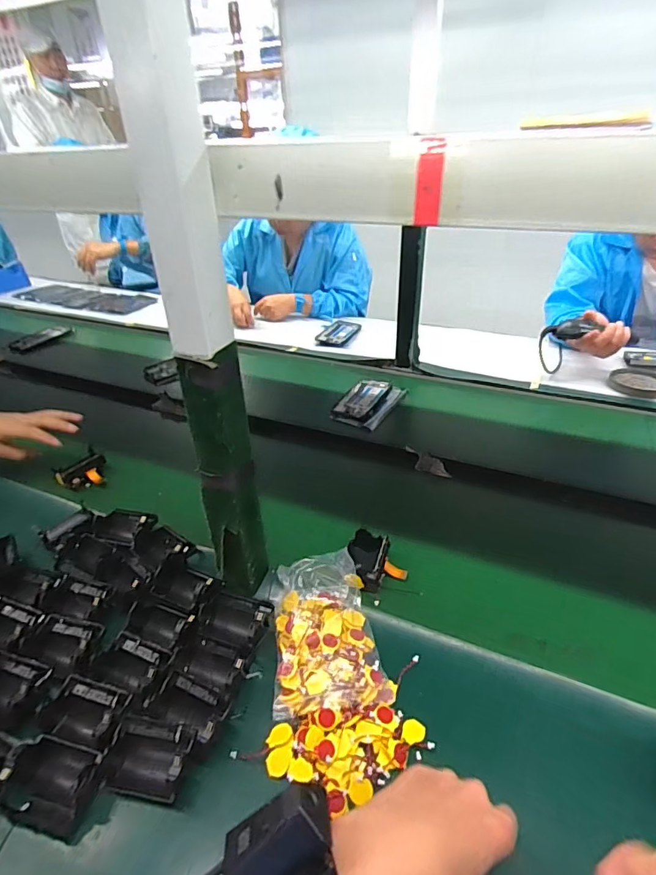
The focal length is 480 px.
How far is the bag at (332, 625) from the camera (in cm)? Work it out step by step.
Opposite edges: (337, 550), (337, 712)
Physical span ≈ 16.9 cm
Apparent span = 712 - 550 = 162 px
Depth = focal length · physical span / apparent span = 480 · 16.9 / 162 = 50.1 cm
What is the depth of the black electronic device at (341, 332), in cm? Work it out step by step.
Opposite edges: (315, 343), (361, 326)
Physical span ≈ 13.6 cm
Apparent span = √((361 - 315)² + (343 - 326)²) = 49 px
Depth = focal length · physical span / apparent span = 480 · 13.6 / 49 = 133.2 cm
